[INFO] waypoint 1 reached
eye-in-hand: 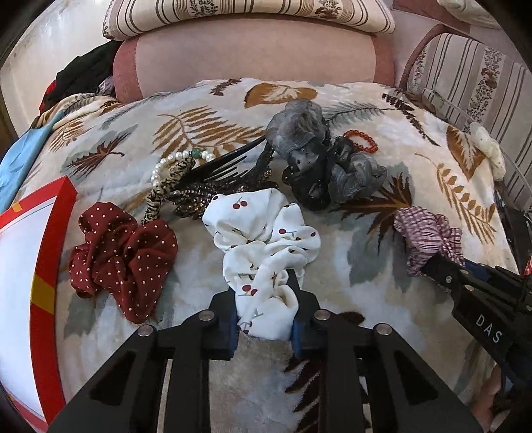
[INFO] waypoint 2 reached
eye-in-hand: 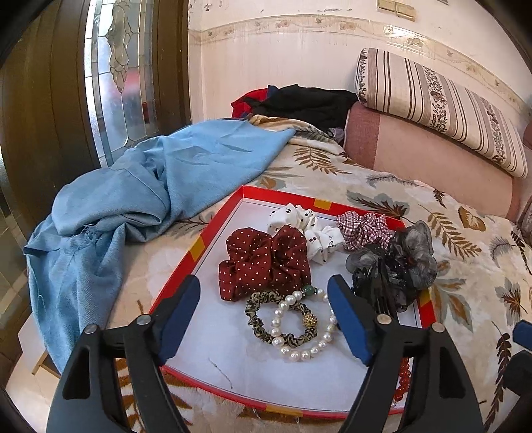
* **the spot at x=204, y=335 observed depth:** 15.6 centimeters
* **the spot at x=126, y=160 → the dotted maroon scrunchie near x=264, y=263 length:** 43.7 centimeters
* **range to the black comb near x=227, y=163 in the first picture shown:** 14.7 centimeters
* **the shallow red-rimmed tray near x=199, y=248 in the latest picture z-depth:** 21.7 centimeters
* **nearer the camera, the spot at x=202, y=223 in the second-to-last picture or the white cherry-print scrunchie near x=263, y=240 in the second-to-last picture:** the white cherry-print scrunchie near x=263, y=240 in the second-to-last picture
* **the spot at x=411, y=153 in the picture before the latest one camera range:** 22.3 centimeters
